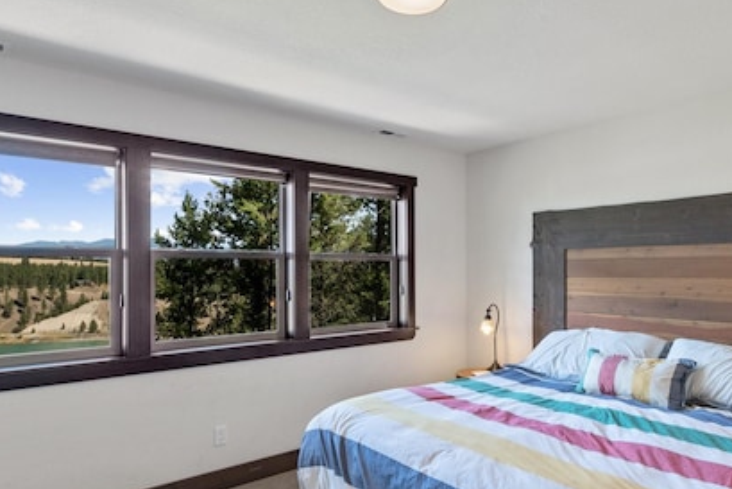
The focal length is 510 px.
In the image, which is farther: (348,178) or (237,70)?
(348,178)

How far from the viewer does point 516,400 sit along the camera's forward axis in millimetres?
2543

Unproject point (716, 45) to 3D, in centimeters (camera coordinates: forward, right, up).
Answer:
(226, 169, 96)

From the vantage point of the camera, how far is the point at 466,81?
2.86 meters

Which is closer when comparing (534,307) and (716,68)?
(716,68)

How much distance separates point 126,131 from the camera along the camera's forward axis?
313 centimetres

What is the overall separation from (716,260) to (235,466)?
10.8 feet

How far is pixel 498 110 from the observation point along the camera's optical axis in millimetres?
3331

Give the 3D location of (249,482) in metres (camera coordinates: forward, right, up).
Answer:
(3.38, -0.73, -1.54)

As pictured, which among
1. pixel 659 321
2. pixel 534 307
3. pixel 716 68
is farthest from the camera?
pixel 534 307

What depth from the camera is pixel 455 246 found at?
14.9 feet

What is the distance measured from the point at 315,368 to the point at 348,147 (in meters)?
1.65

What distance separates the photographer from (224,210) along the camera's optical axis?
3598mm

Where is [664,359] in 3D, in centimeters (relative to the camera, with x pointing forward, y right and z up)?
(267, 171, -65)

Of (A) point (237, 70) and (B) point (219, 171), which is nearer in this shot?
(A) point (237, 70)

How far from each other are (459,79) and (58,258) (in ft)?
7.93

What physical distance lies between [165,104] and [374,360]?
7.45ft

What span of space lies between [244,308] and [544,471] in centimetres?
248

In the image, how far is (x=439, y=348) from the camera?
440cm

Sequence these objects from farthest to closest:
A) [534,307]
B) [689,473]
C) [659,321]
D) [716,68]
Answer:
[534,307] → [659,321] → [716,68] → [689,473]

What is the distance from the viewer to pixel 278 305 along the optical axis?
3750 millimetres

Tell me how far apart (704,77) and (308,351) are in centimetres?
305

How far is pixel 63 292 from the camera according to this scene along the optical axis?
10.1 ft
